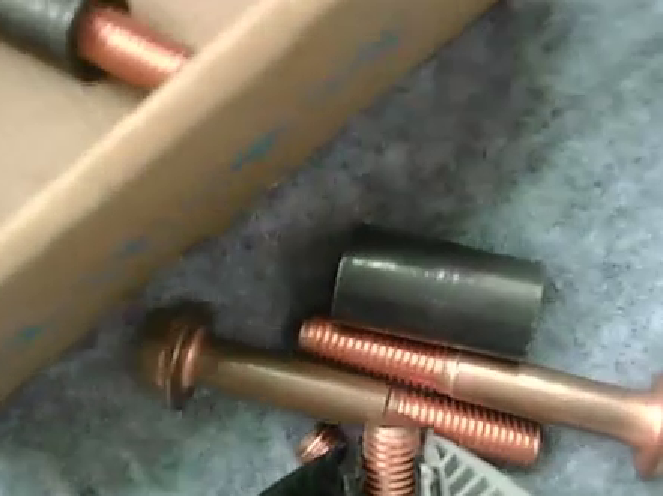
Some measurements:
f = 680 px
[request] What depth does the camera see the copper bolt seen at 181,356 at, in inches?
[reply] 4.7 in
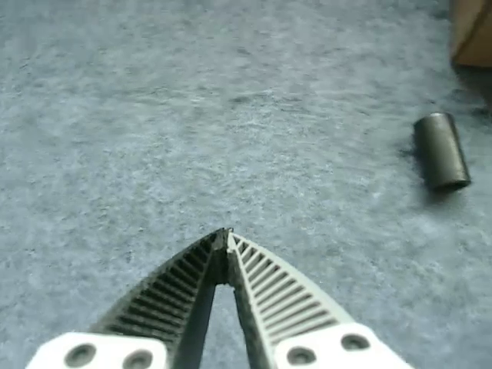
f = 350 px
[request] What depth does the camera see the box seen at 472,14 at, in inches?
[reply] 6.3 in
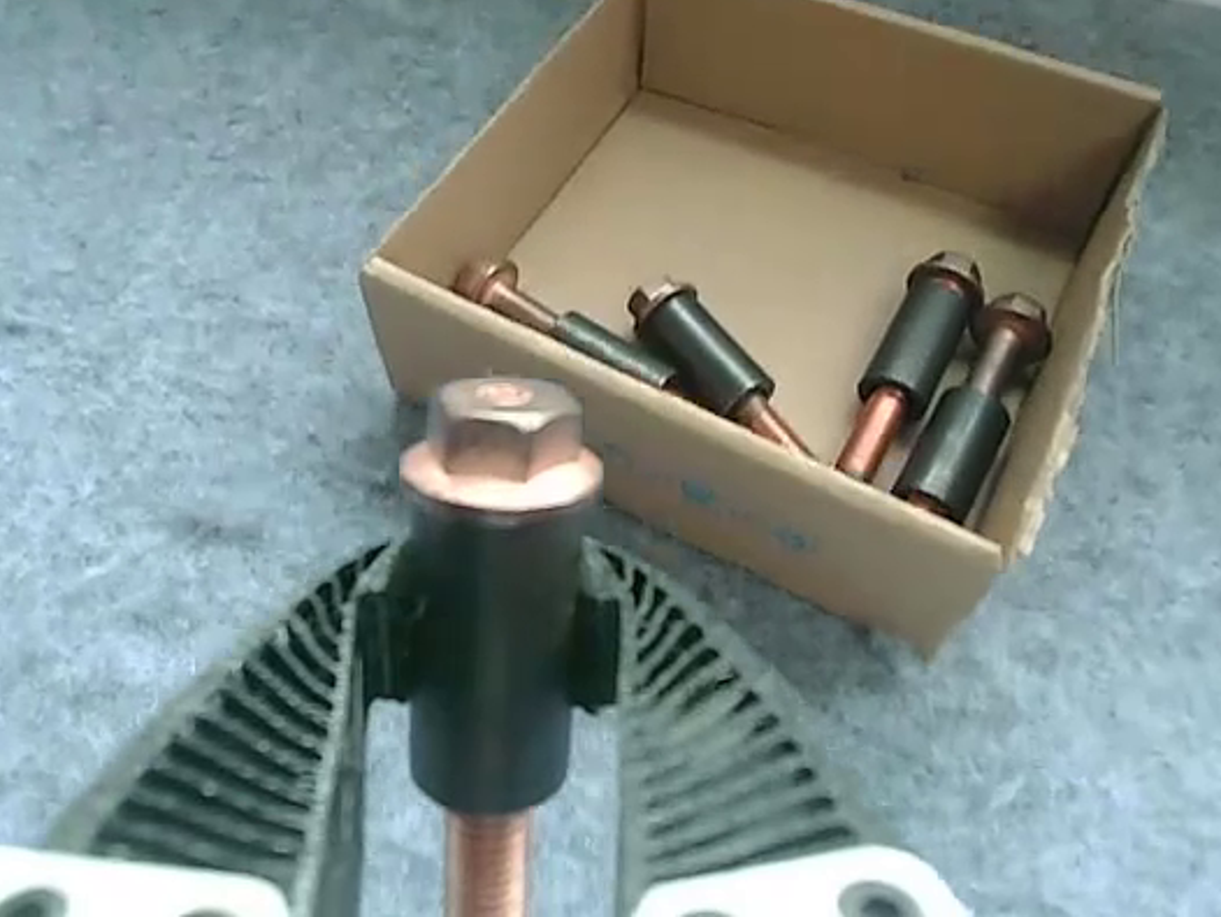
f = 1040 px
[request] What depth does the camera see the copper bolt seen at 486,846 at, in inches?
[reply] 4.5 in
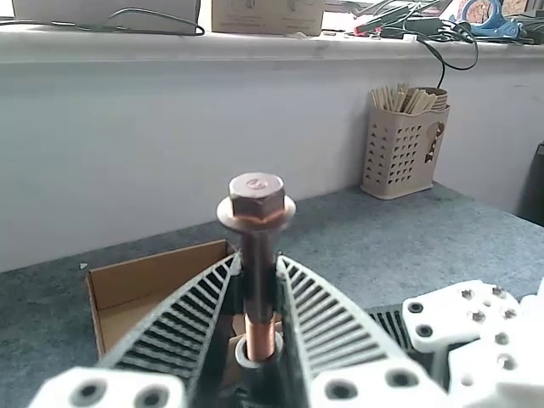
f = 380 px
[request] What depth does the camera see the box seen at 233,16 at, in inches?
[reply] 21.0 in
